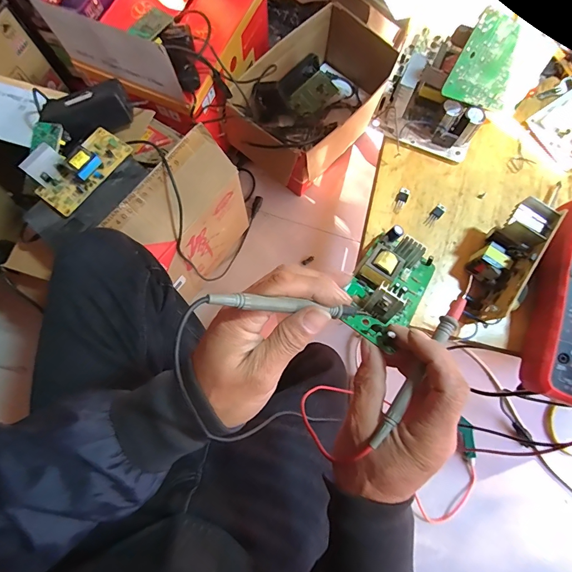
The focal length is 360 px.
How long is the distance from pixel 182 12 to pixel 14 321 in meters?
0.842

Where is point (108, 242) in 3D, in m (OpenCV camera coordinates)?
(-0.248, -0.062, 0.508)

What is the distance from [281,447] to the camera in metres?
0.507

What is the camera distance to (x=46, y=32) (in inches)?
32.93

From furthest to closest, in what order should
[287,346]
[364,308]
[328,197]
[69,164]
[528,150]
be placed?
[328,197] > [69,164] > [528,150] > [364,308] > [287,346]

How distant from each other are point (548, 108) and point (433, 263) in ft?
0.718

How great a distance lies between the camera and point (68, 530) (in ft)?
0.853

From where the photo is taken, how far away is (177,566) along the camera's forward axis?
1.055 feet

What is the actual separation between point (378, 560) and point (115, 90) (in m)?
0.747

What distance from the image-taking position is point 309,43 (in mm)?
915

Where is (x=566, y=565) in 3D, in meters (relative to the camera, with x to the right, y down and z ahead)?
(0.592, 0.589, 0.779)

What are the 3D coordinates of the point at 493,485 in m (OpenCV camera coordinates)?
(0.457, 0.438, 0.810)

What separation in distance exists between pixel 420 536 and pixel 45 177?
0.987m

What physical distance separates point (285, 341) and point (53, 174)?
537 mm

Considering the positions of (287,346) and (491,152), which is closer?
(287,346)

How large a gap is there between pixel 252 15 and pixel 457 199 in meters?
0.722

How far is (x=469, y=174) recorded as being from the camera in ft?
1.288

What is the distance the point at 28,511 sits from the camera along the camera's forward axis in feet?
0.806

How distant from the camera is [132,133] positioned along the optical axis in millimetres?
682

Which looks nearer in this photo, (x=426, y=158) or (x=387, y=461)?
(x=387, y=461)

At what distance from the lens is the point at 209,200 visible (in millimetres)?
678

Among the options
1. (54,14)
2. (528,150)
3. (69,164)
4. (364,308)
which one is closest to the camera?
(364,308)
